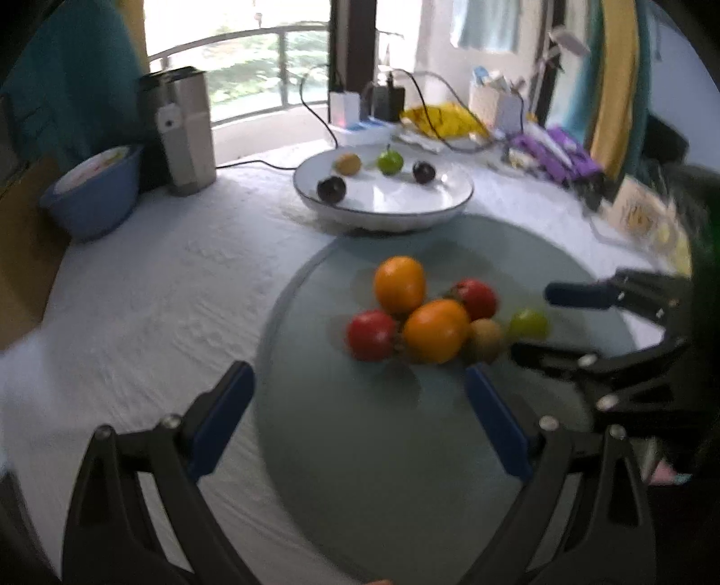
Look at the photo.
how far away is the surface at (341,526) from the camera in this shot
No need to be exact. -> approx. 9 centimetres
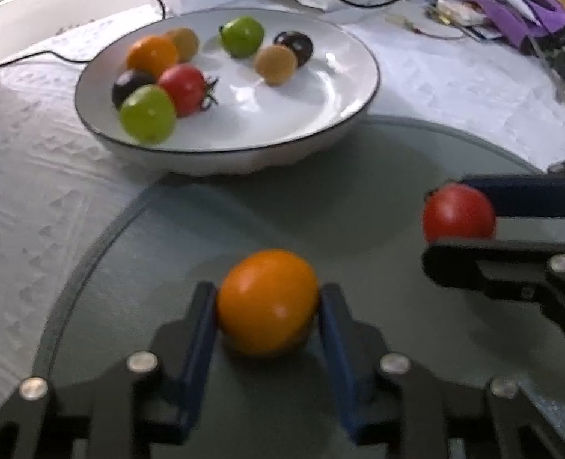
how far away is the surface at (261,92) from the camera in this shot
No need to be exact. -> approx. 21 centimetres
